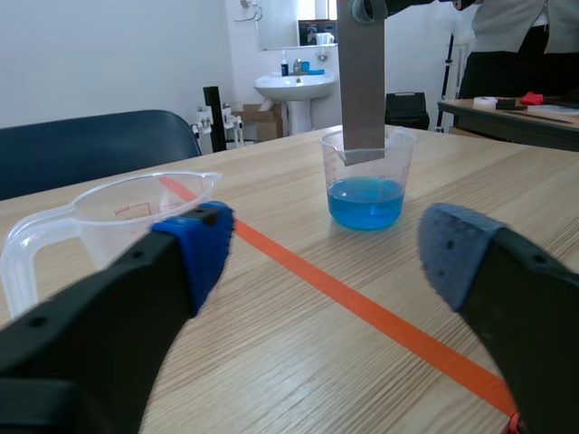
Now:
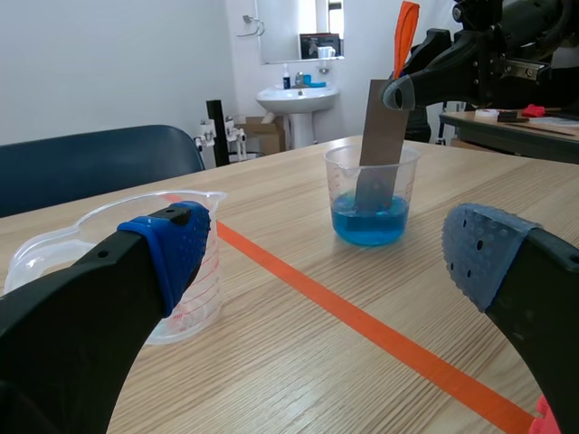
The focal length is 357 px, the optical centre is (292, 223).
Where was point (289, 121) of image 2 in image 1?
[286, 109]
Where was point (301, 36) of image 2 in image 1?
[300, 22]
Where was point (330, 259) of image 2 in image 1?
[326, 243]
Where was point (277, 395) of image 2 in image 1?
[271, 372]
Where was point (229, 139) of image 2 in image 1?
[226, 126]
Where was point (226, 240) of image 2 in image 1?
hidden
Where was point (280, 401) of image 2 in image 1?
[274, 377]
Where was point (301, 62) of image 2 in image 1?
[300, 49]
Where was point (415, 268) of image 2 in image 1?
[410, 252]
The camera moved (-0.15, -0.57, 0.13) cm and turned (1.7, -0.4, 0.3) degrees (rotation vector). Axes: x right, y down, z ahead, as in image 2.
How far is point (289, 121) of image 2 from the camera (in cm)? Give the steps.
Same point in image 1: (286, 109)
Lens distortion: small
Without the rotation = (286, 109) rotated by (-1.7, 0.4, -0.3) degrees = (288, 121)
Parallax in x = 288 − 289 = -1 px, too small to triangulate
Depth by eye ≈ 257.1 cm
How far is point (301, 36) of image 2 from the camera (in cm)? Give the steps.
Same point in image 1: (300, 22)
Lens distortion: small
Without the rotation = (300, 22) rotated by (-1.7, 0.4, -0.3) degrees = (301, 36)
Parallax in x = 301 − 301 = 0 px, too small to triangulate
Depth by eye ≈ 271.1 cm
